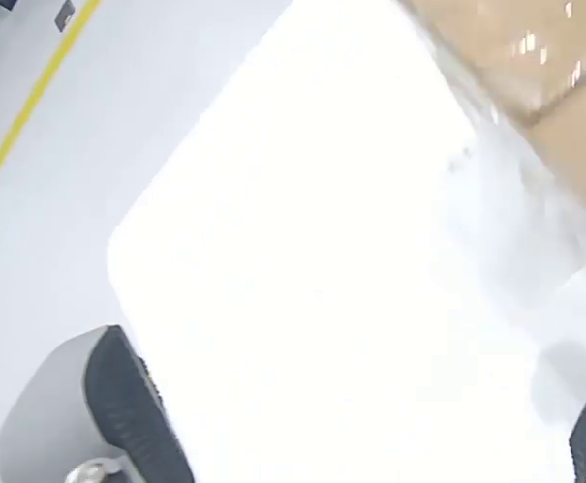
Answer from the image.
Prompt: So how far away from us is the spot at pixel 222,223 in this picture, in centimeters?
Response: 53.8 centimeters from the camera.

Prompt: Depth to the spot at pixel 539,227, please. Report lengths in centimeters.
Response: The depth is 33.8 centimeters.

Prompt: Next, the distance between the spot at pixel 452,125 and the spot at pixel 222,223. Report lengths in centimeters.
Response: About 26.3 centimeters, straight-line.

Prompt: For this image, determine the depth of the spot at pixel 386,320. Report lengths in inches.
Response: Around 15.5 inches.

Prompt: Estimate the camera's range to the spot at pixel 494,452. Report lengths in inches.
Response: 12.3 inches, roughly.

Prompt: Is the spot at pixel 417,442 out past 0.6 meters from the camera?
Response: No

